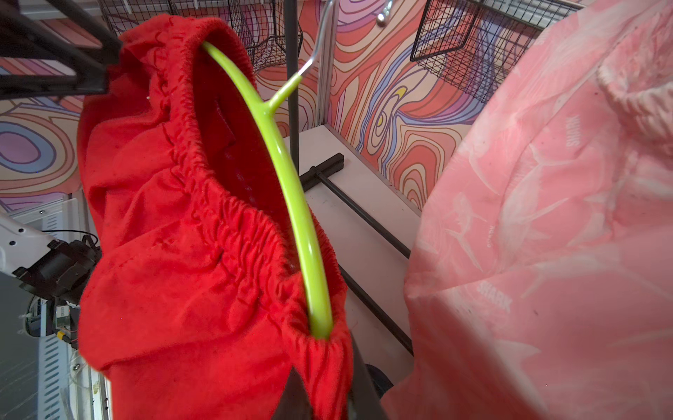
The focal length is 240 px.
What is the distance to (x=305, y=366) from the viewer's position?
0.066 meters

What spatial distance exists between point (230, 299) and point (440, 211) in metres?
0.276

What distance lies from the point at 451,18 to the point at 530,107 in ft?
1.150

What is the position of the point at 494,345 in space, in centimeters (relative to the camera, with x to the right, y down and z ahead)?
(10.2, 7.6, 14.1)

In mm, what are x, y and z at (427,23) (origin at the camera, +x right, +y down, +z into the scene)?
(226, -384, 519)

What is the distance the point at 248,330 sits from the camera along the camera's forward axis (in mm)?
108

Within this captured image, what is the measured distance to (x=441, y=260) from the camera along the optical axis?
277 millimetres

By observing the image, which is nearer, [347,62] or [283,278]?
[283,278]

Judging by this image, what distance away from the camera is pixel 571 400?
107 millimetres

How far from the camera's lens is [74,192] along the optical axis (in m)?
0.629

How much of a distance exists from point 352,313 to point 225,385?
43.7 cm

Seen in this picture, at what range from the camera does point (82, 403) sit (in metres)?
0.382

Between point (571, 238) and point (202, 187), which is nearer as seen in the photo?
point (202, 187)

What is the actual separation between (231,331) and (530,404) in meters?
0.161

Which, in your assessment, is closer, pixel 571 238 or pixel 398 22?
pixel 571 238

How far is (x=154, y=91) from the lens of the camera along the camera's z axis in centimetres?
16.0

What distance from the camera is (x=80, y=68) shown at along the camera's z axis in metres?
0.142

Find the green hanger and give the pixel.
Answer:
[291, 175]
